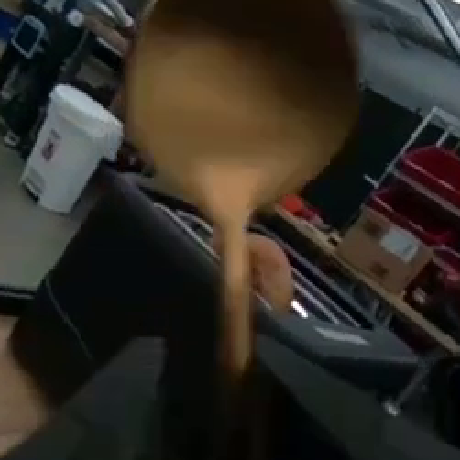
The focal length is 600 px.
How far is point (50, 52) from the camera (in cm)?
398.8
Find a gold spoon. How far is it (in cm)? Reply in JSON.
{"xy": [240, 65], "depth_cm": 12.1}
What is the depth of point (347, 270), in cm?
268.8
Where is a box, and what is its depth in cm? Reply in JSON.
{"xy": [383, 251], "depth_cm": 260.3}
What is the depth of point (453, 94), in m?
4.326
